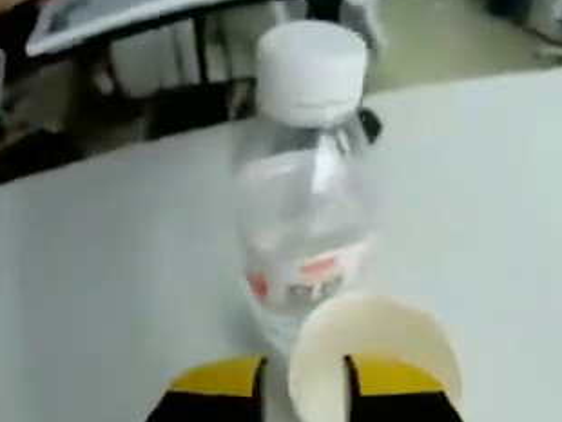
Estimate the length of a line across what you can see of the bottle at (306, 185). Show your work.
Real size ≈ 4.6 cm
Edge pixels: (234, 188), (366, 184)
Size in the image = √((366 − 234)² + (188 − 184)²) = 132 px
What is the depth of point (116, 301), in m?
0.23
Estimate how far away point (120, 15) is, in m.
0.22
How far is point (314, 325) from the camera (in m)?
0.14
